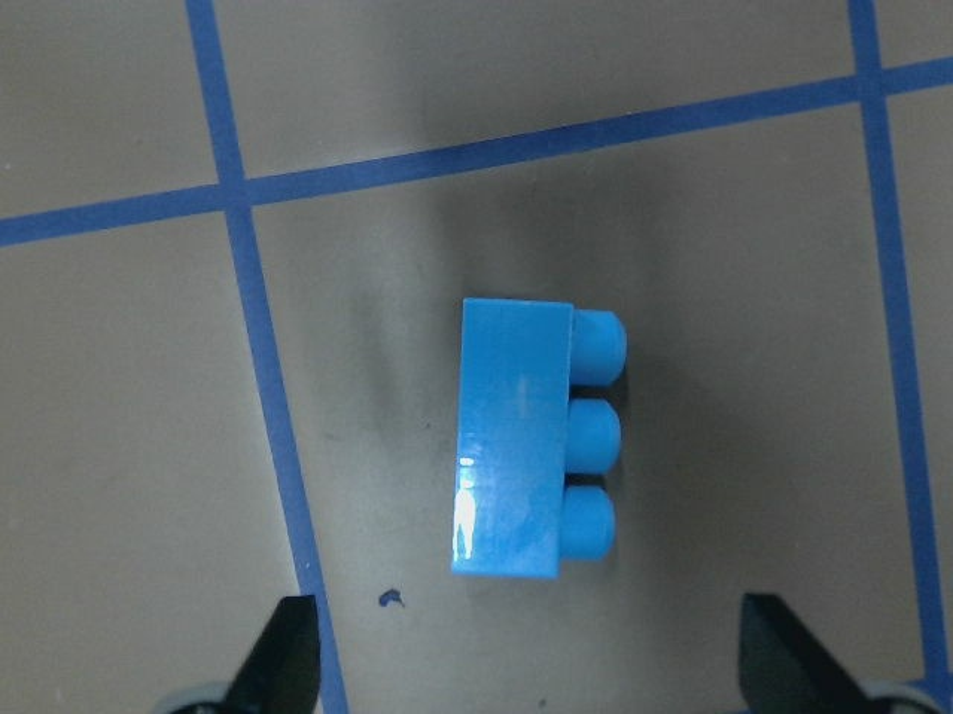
object length the blue block (millimeters): 92
the blue block physical width (millimeters): 55
